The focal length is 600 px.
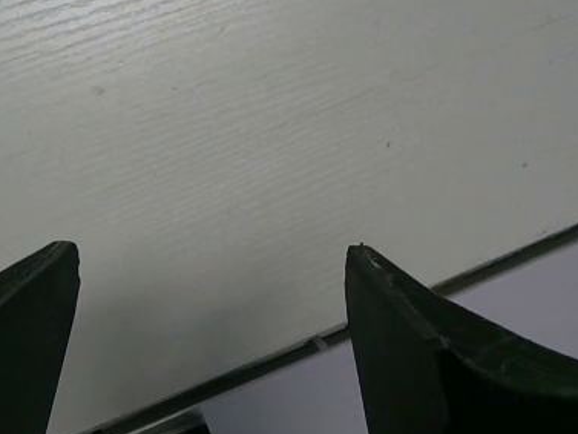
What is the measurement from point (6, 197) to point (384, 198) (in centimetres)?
15.9

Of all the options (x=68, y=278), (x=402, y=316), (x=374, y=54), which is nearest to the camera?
(x=402, y=316)

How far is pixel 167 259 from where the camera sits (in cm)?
25.2

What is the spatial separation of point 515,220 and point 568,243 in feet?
0.098

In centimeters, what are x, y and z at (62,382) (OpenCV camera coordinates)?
(-9.6, 7.0, 24.9)

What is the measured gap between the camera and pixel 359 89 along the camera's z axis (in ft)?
0.853

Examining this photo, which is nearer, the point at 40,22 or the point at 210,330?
the point at 40,22

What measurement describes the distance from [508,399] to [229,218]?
7.81 inches

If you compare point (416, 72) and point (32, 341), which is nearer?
point (32, 341)

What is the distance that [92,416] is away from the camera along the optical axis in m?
0.254

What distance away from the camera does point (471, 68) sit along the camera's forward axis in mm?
271

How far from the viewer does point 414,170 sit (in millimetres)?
272

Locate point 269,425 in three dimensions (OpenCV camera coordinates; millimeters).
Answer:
(-9, 92, 270)

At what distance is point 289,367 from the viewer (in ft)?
0.886

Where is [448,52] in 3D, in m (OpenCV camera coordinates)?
(0.069, -0.072, 0.267)

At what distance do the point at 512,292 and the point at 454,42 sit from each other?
11.7 centimetres

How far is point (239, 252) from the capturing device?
258 millimetres

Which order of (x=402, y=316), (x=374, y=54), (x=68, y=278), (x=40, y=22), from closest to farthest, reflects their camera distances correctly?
(x=402, y=316) → (x=68, y=278) → (x=40, y=22) → (x=374, y=54)

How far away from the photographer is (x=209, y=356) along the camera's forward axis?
26.2 centimetres

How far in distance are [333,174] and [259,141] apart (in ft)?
0.116

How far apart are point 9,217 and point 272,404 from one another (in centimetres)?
13.8

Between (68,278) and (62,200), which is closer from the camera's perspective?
(68,278)

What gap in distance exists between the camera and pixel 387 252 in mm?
274
